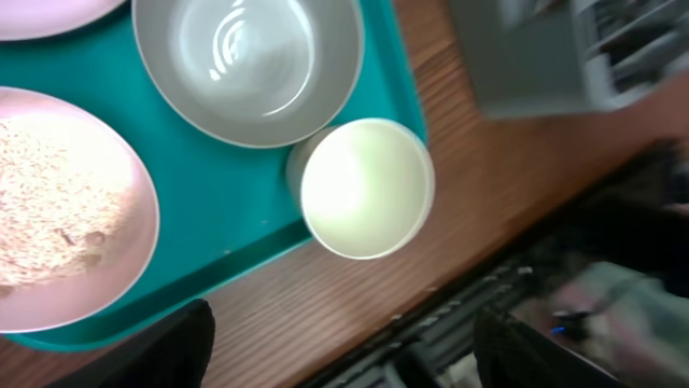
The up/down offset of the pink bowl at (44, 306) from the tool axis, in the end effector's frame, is 7.0 cm down.
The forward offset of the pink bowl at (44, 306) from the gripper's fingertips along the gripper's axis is 7.6 cm.
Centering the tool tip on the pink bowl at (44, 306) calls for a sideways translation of 16.9 cm left.
